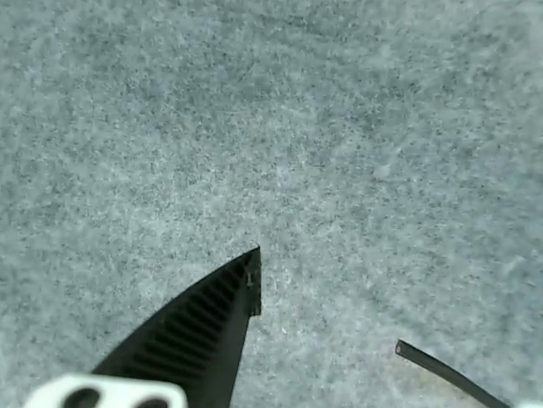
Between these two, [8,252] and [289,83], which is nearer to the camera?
[289,83]

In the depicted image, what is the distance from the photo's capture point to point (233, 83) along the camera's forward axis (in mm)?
158

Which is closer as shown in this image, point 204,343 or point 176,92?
point 204,343

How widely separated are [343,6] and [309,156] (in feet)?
0.176

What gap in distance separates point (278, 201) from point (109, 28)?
0.295 feet

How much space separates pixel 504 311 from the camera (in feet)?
0.535

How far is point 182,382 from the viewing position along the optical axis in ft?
0.284

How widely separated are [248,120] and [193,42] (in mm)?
34

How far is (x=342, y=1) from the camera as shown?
5.82 inches

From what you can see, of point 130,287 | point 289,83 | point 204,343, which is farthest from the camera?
point 130,287

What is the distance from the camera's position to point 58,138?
0.558 feet

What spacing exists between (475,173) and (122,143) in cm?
13.4

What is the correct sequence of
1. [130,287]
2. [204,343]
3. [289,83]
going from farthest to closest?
[130,287] → [289,83] → [204,343]

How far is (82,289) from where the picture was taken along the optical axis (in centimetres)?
18.2

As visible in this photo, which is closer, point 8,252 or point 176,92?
point 176,92

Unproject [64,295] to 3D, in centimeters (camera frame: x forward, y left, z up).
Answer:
(18.3, 8.8, -3.9)

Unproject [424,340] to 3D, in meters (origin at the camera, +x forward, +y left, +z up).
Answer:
(0.169, -0.061, -0.054)

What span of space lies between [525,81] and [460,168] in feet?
0.120

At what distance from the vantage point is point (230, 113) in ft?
0.524

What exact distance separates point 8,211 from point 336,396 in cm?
15.6

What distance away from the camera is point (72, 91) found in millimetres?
166

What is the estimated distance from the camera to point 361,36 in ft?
0.490

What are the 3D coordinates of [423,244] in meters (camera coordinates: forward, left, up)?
(0.161, -0.058, -0.015)
